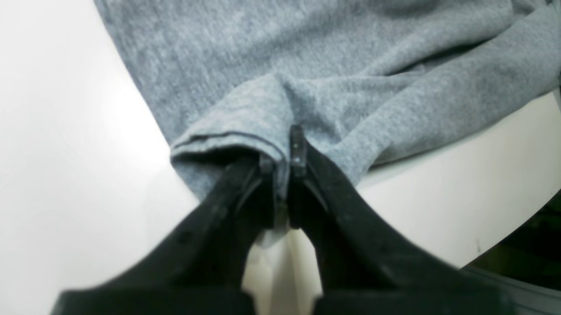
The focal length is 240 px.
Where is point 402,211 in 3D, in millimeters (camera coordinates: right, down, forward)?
(85, 37, 172)

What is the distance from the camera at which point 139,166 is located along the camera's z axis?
12.2 centimetres

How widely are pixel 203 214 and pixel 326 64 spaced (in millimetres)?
130

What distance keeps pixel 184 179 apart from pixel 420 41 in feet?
0.622

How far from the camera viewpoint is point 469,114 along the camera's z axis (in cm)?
17.7

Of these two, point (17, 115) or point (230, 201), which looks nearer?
point (230, 201)

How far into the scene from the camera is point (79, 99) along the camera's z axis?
0.116m

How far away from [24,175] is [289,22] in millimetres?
161

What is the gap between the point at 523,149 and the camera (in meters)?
0.220

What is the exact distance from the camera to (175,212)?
125mm

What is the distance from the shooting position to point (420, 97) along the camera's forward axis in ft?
0.527

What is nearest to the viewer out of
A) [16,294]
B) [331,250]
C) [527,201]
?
[331,250]

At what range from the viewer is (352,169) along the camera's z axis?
5.60 inches

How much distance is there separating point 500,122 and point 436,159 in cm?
8.9

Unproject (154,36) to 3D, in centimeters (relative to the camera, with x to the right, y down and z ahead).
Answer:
(-7.1, -6.7, 12.8)

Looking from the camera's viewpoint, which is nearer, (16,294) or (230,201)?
(230,201)

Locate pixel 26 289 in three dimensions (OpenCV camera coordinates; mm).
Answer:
(-116, 58, 104)

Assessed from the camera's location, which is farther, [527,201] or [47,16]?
[527,201]

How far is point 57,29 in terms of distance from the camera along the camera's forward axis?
4.53 inches

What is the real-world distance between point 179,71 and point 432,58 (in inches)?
7.26

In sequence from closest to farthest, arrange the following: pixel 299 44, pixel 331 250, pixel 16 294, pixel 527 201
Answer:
pixel 331 250 → pixel 16 294 → pixel 299 44 → pixel 527 201

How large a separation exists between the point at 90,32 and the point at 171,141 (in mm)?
68

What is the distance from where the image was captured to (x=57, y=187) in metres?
0.110
